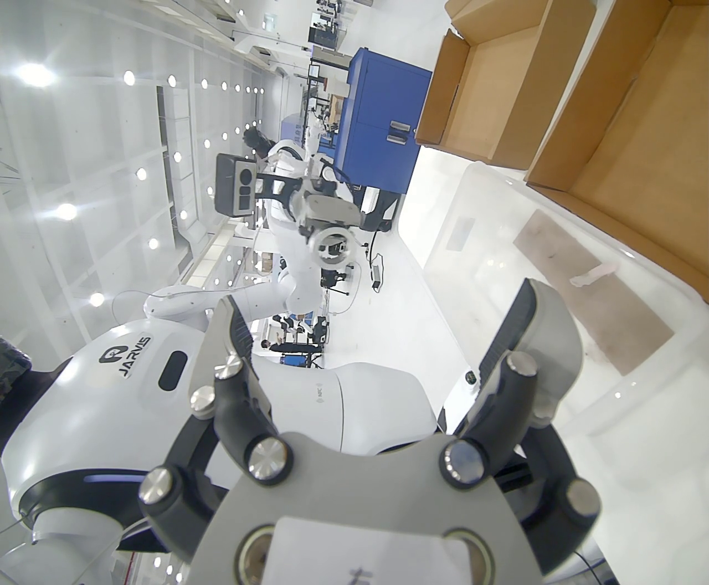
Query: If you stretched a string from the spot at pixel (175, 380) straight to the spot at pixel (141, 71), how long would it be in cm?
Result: 607.5 cm
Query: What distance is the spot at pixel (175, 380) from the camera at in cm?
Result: 35.9 cm
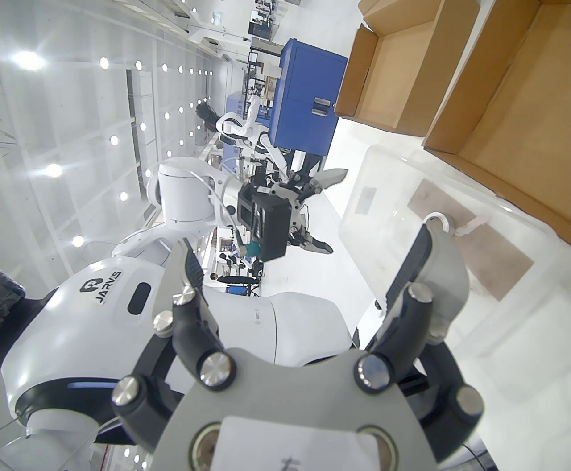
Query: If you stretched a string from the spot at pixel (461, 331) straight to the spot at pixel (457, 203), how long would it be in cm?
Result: 18.4 cm
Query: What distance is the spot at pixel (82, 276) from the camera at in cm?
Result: 35.5 cm
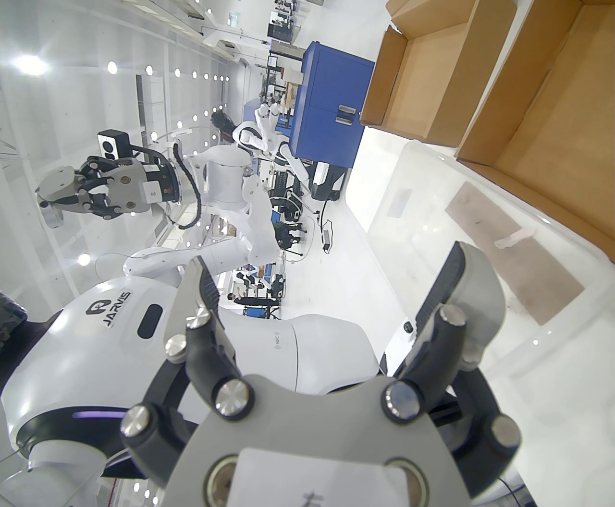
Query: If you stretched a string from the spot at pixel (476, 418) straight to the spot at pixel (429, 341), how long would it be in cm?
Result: 2.7 cm
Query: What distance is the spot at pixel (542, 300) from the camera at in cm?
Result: 25.0 cm
